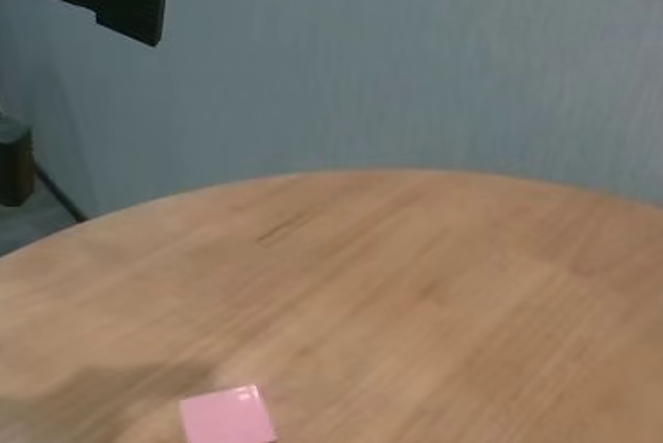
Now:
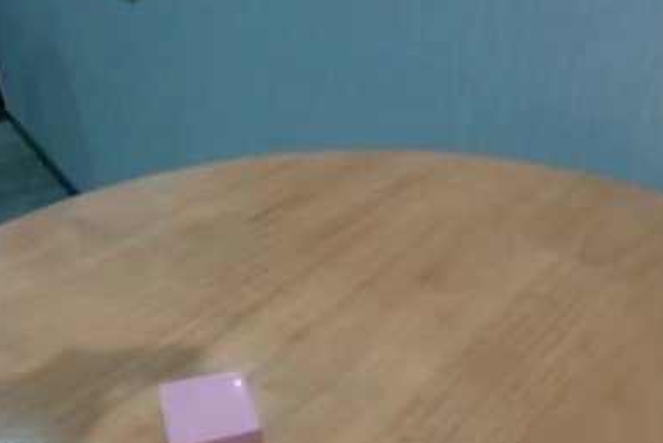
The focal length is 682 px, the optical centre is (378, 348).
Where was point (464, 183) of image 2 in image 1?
[460, 200]
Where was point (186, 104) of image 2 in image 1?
[186, 123]
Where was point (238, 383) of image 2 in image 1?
[255, 396]
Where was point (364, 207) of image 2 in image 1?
[365, 225]
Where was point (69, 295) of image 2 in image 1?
[86, 316]
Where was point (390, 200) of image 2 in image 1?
[390, 218]
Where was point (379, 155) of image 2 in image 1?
[378, 174]
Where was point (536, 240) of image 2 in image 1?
[531, 253]
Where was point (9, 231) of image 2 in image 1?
[26, 256]
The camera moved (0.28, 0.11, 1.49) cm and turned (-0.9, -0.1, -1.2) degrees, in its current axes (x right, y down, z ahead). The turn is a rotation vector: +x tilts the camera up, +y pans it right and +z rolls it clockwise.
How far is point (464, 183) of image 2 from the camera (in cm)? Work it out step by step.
Same point in image 1: (460, 200)
Lens distortion: small
Without the rotation = (460, 200) rotated by (0.9, 0.1, 1.2) degrees = (465, 190)
Parallax in y = 190 - 183 = 7 px, too small to triangulate
Depth by eye ≈ 42.6 cm
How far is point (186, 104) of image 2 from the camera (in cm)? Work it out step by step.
Same point in image 1: (186, 123)
Lens distortion: small
Without the rotation = (186, 123) rotated by (0.9, 0.1, 1.2) degrees = (191, 107)
Parallax in x = 191 - 186 = 5 px, too small to triangulate
Depth by eye ≈ 102.0 cm
